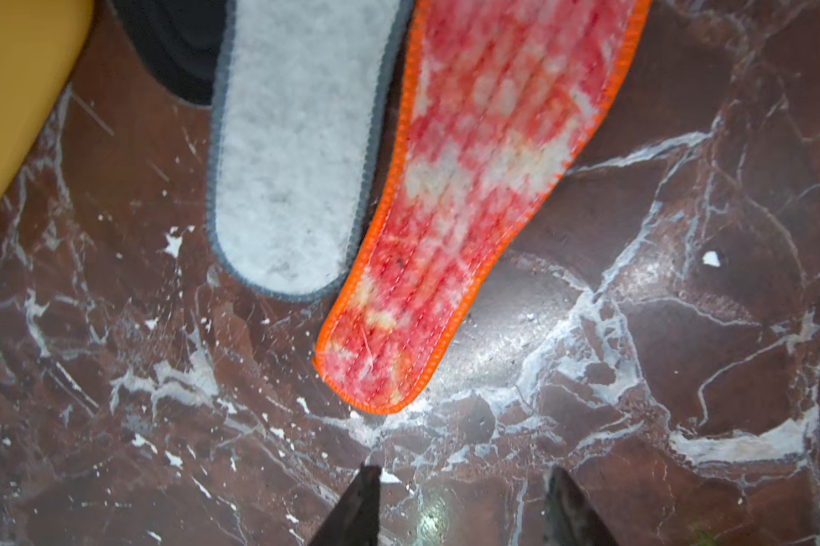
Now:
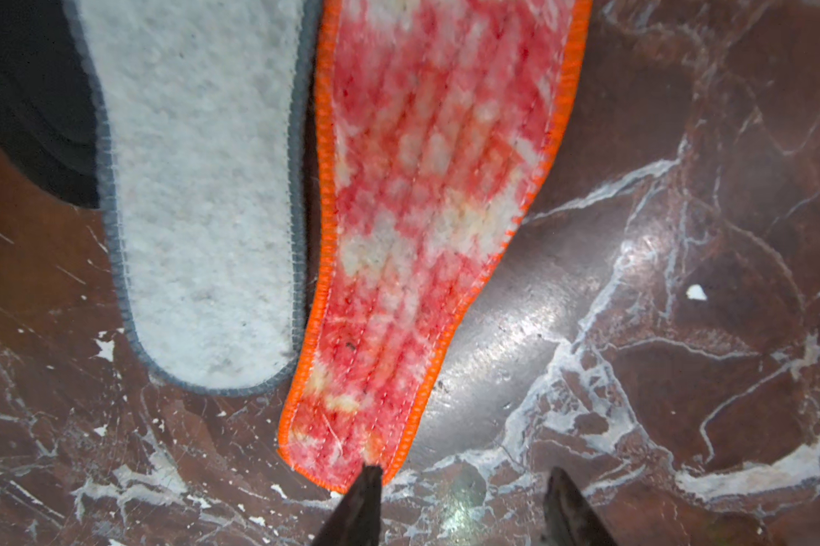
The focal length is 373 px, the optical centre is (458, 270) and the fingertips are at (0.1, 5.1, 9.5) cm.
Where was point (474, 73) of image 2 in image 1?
[549, 29]
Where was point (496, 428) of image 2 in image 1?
[513, 367]
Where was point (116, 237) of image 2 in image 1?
[218, 131]
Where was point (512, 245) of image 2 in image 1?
[557, 188]
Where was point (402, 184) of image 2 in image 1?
[471, 120]
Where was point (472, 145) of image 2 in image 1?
[537, 93]
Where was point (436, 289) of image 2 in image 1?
[484, 220]
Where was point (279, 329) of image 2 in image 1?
[337, 242]
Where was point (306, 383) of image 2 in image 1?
[352, 296]
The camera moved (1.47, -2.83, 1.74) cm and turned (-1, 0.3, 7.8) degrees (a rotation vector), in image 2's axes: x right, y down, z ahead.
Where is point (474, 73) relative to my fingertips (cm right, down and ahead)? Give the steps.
Match in image 1: (549, 29)
Lens distortion: small
Corrected for the turn = (549, 29) rotated by (1, -0.3, -7.8) degrees = (514, 10)
Disparity in y = 10 - 73 = -63 px
Pixels from centre = 10 - 270 = -260 px
Depth = (focal length · move down - pixels from centre · move ahead) / disparity = (373 · (-2.83) - (-260) · 1.74) / (-63) = (-1055.59 - (-452.4)) / (-63) = -603.19 / (-63) = 9.6 cm
Right of the camera ≈ 0.4 cm
Down from the camera ≈ -4.8 cm
Offset = (right, down, depth) - fingertips = (0.4, -4.8, 9.6) - (0.1, 5.1, 9.5) = (0.3, -9.9, 0.1) cm
If I closed now, would that point be between the fingertips? no
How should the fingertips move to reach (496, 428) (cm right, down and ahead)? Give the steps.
Match in image 1: (513, 367)
Lens distortion: small
Corrected for the turn = (513, 367) rotated by (1, -0.3, -7.8) degrees = (523, 352)
Disparity in y = 352 - 428 = -76 px
Pixels from centre = 352 - 270 = 82 px
Depth = (focal length · move down - pixels from centre · move ahead) / disparity = (373 · (-2.83) - 82 · 1.74) / (-76) = (-1055.59 - 142.68) / (-76) = -1198.27 / (-76) = 15.8 cm
Right of the camera ≈ 1.6 cm
Down from the camera ≈ 6.3 cm
Offset = (right, down, depth) - fingertips = (1.6, 6.3, 15.8) - (0.1, 5.1, 9.5) = (1.5, 1.2, 6.3) cm
If I closed now, would that point be between the fingertips? no
